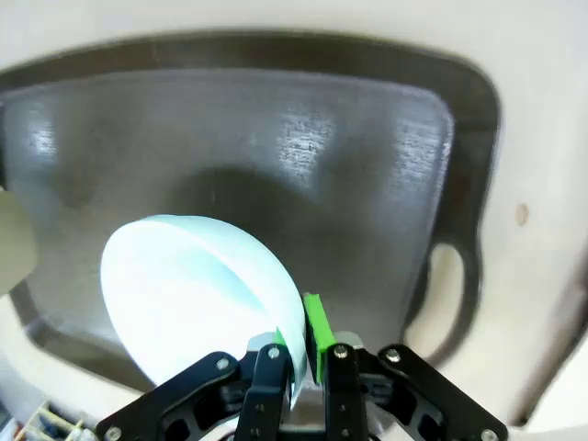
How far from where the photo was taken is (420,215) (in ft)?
0.612

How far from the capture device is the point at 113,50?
0.149 metres

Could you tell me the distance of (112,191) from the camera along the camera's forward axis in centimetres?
20.8

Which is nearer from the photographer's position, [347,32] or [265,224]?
[347,32]

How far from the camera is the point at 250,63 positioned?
162mm

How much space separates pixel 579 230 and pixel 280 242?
0.685 feet

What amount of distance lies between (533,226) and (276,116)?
0.175 m

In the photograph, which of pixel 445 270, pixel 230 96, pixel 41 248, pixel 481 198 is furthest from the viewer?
pixel 41 248

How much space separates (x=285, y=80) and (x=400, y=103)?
62 mm

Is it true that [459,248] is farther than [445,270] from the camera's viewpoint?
No

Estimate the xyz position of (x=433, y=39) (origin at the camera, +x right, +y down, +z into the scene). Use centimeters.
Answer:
(7.2, -10.0, 14.8)

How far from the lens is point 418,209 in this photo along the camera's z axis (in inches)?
7.30

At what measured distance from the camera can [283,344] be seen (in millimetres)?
126

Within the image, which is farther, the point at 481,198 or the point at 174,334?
the point at 174,334

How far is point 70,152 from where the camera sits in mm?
202

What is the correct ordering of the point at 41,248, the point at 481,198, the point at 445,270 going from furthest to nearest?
the point at 41,248 > the point at 445,270 > the point at 481,198

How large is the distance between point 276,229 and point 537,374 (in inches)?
10.55

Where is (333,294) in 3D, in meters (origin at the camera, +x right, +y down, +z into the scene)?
(0.023, 0.044, 0.215)

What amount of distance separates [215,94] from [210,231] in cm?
8.4

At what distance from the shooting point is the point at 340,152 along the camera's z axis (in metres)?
0.179

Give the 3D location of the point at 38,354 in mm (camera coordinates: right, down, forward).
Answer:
(-353, 172, 331)

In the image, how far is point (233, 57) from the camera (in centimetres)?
15.7

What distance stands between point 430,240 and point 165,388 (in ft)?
0.531
